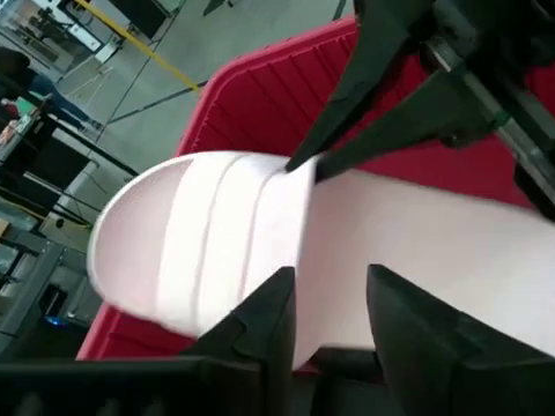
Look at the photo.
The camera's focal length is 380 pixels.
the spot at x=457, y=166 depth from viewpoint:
0.45 m
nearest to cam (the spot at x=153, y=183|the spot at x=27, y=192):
The spot at x=153, y=183
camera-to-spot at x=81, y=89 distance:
5.09 m
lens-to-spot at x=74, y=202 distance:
3.05 m
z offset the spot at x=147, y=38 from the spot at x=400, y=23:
5.17 m
